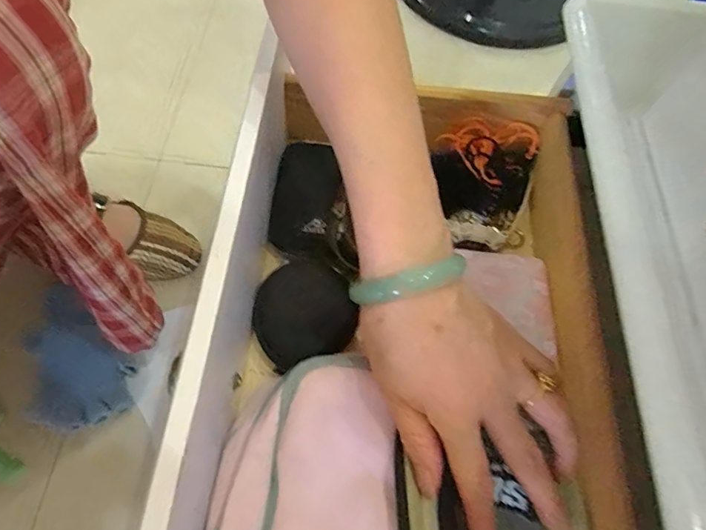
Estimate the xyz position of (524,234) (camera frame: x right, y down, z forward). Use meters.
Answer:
(0.148, -0.026, 0.399)

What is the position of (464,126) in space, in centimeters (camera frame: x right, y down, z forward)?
(9.8, -12.2, 40.4)

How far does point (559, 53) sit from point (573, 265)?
56.9cm

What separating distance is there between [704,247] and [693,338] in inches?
1.75

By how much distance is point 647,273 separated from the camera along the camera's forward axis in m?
0.249

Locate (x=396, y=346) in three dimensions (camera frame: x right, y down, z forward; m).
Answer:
(0.022, 0.043, 0.237)

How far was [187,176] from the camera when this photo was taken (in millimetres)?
609

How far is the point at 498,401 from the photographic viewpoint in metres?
0.245

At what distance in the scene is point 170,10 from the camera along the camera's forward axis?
738 millimetres

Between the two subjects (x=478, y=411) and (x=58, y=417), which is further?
(x=58, y=417)

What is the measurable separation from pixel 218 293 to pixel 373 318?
8.4cm

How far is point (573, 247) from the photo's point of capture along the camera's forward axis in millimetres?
340

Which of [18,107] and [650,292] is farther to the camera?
[650,292]

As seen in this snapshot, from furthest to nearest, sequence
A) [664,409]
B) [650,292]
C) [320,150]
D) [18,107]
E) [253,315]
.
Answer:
1. [320,150]
2. [253,315]
3. [650,292]
4. [664,409]
5. [18,107]

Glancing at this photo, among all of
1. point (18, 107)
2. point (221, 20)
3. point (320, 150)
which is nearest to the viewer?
point (18, 107)

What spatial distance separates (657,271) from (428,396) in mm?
137

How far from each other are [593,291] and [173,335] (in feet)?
1.369

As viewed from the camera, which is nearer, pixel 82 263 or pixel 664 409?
pixel 664 409

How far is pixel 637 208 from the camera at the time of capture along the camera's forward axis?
261 mm

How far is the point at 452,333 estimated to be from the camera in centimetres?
23.7

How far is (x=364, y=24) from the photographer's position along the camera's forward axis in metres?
0.236

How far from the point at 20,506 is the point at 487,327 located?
492 millimetres

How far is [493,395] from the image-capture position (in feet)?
0.799
